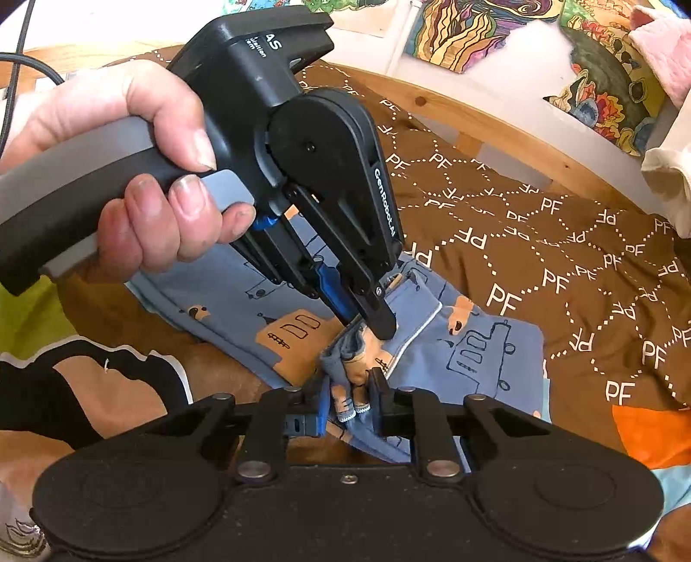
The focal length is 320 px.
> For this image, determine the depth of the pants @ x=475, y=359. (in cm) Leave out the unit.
21.4
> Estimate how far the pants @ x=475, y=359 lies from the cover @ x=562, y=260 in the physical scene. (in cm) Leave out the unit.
21.1
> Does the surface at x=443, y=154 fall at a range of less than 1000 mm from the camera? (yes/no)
Yes
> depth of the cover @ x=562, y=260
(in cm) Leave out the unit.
31.9
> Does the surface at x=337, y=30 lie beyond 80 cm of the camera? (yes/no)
No
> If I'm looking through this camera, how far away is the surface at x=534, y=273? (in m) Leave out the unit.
0.298
